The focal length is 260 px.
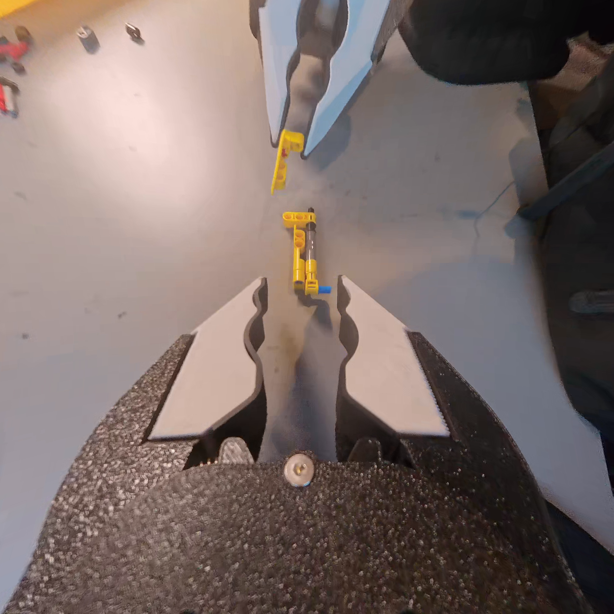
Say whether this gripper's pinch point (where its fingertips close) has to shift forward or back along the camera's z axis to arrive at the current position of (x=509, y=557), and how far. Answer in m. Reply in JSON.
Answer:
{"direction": "back", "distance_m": 0.111}

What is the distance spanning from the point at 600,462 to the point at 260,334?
0.771 ft

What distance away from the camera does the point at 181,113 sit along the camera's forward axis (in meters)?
0.207

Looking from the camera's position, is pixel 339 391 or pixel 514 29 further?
pixel 514 29

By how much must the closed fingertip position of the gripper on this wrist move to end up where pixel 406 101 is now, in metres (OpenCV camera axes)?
(0.094, -0.179, 0.090)

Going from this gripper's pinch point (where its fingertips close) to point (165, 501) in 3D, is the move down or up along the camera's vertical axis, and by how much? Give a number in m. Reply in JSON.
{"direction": "down", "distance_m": 0.050}

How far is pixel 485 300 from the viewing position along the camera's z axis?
0.192 m

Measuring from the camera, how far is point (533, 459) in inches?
6.41

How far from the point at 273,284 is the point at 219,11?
282 millimetres

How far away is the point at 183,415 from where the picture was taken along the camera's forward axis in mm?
67

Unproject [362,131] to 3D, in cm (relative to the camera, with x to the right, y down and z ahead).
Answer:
(4.8, -15.3, 22.5)

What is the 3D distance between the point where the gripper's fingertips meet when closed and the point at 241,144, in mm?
137

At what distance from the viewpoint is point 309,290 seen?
0.524 ft

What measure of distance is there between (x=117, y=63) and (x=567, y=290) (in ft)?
1.263

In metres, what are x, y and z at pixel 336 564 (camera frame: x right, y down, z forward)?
(0.005, 0.041, 0.041)

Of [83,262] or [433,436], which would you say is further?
[83,262]

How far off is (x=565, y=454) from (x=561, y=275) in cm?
11.9

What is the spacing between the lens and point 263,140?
0.686 ft

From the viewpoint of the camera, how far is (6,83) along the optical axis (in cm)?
18.8

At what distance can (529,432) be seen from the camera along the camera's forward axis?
6.59 inches

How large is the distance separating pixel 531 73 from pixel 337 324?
34.3 cm

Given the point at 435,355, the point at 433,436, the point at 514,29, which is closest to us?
the point at 433,436

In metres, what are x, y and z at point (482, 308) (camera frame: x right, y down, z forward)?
(0.129, 0.001, 0.190)

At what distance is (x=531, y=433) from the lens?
6.59 inches

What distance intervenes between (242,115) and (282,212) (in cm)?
9.8

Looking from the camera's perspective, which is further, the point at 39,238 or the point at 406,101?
the point at 406,101

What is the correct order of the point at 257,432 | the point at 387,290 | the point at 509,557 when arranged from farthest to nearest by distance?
the point at 387,290 > the point at 257,432 > the point at 509,557
